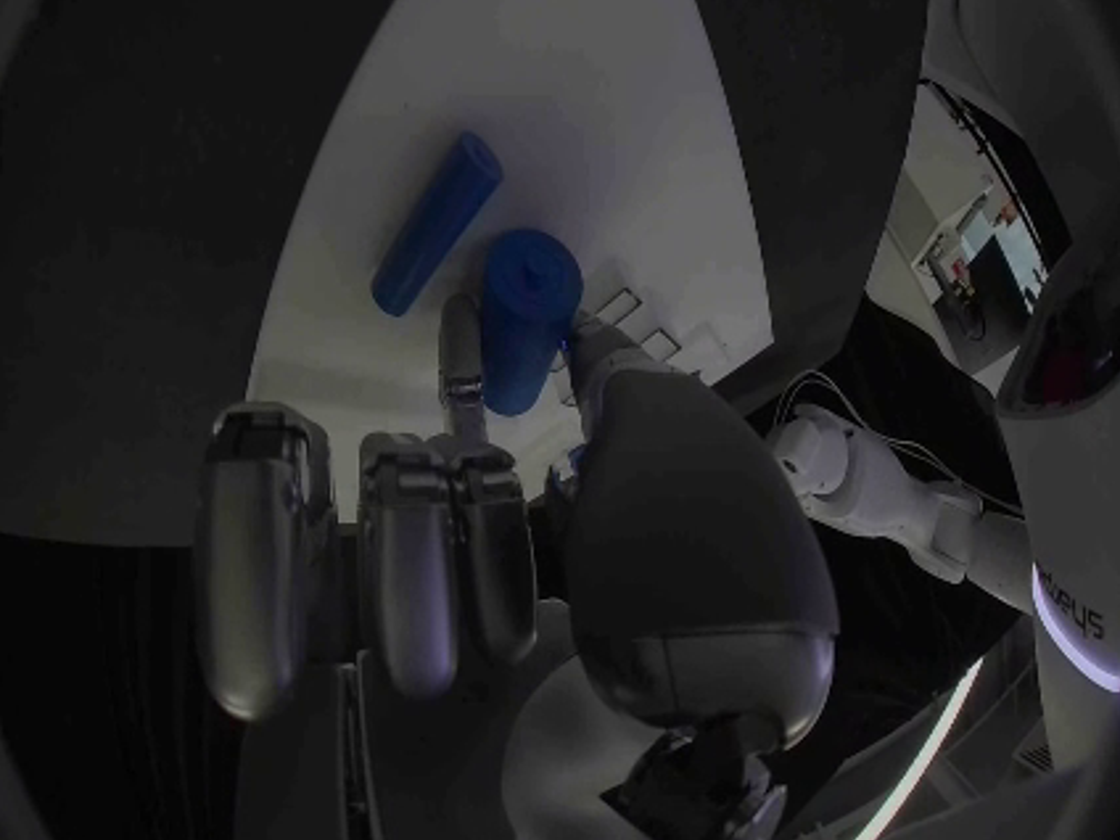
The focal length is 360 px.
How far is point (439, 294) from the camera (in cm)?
12.8
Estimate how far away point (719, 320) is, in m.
0.235
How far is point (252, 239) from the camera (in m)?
0.082
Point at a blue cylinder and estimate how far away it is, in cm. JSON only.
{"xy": [437, 223], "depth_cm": 8.7}
